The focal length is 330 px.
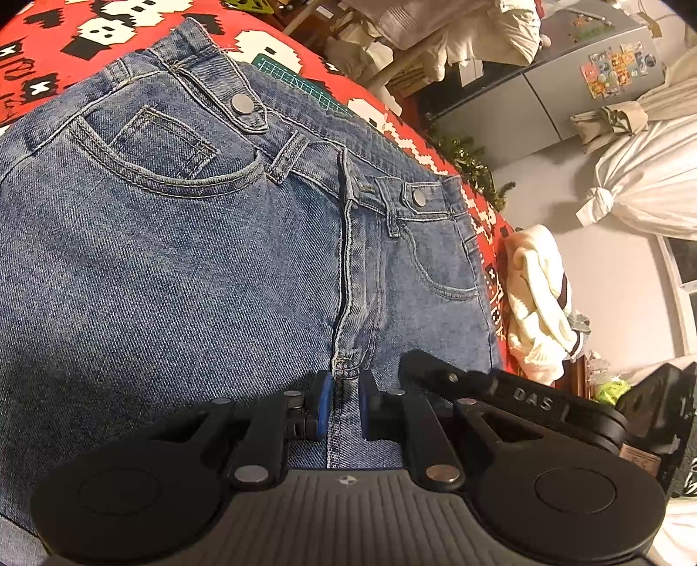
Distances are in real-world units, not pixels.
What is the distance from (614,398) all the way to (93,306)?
45.51 inches

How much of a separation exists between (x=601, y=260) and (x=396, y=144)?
1.402m

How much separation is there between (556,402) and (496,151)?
1855 mm

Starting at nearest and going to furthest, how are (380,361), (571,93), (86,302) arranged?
(86,302) → (380,361) → (571,93)

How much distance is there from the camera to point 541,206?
4.851 ft

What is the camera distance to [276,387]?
0.154m

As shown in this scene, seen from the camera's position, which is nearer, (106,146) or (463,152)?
(106,146)

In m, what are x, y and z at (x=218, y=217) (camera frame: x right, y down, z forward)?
(-0.064, -0.043, 0.149)

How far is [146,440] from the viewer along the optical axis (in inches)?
2.42

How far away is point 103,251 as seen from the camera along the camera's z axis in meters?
0.110

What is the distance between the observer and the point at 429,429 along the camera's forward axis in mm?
81

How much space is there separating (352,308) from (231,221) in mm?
87

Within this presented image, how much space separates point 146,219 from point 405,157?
25.8cm

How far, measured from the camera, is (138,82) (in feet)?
0.412

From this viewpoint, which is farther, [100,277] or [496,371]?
[496,371]

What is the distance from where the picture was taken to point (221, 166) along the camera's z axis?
154 mm

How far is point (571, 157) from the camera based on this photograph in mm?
1357

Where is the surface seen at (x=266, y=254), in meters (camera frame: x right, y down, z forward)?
(-0.043, -0.026, 0.168)

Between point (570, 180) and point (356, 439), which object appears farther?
point (570, 180)

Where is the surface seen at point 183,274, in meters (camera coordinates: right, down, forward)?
(-0.075, -0.013, 0.134)

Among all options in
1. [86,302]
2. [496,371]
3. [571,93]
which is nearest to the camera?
[86,302]

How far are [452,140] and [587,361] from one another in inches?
46.82

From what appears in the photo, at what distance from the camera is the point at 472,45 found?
0.674 metres
